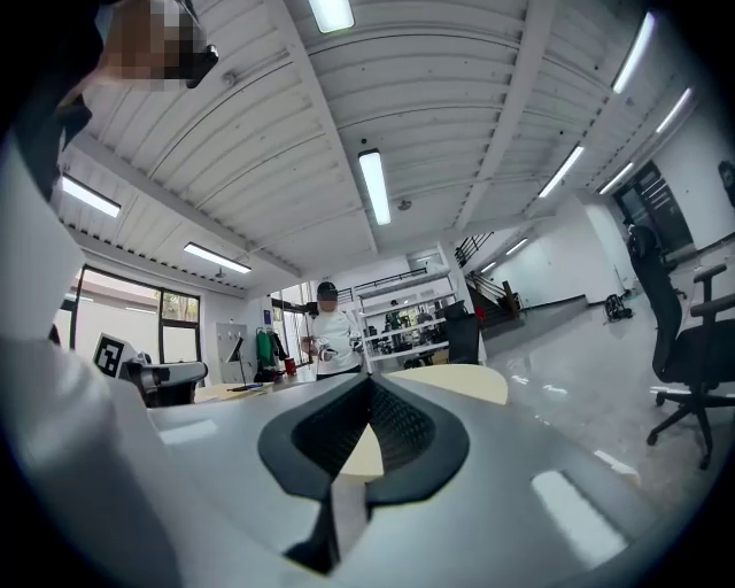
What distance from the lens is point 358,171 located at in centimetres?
181.1

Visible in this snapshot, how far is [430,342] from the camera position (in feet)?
9.455

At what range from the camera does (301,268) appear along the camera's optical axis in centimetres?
378.5

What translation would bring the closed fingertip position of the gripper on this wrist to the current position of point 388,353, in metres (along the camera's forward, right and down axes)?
(2.791, 0.266, 1.114)

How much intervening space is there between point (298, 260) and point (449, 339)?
314.7cm

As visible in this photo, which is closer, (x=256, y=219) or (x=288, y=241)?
(x=256, y=219)

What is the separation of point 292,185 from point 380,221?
1.211 metres

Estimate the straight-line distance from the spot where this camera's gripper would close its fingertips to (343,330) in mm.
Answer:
1475

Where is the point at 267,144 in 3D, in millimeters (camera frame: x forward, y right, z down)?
(1173, -995, -1328)

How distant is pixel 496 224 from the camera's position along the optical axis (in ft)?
10.989

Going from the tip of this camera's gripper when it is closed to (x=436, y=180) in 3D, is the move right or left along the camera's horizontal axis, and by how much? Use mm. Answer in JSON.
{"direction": "right", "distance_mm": 916}

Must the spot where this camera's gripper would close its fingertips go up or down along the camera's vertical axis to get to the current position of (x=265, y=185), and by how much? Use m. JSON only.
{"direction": "up", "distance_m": 1.202}

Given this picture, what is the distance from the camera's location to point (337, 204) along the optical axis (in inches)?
88.49

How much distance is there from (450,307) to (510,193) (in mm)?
2923

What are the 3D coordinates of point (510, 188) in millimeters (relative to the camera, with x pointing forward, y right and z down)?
(2437, 2527, -1813)

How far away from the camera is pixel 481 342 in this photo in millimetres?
2689

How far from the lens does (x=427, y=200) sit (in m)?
2.574

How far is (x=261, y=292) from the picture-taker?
383.2 cm

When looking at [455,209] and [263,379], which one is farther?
[263,379]

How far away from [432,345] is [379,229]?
2255mm

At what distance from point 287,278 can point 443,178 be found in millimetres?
3688

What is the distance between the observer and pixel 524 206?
117.88 inches

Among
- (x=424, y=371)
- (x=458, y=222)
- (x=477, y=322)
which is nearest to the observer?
(x=424, y=371)

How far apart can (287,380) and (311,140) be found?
4.775 metres

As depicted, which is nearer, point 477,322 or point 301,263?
point 477,322

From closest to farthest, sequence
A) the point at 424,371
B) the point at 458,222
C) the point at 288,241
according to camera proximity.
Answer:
the point at 424,371 → the point at 288,241 → the point at 458,222

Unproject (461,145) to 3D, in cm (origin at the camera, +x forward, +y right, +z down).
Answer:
(161.0, 105.7, -172.0)
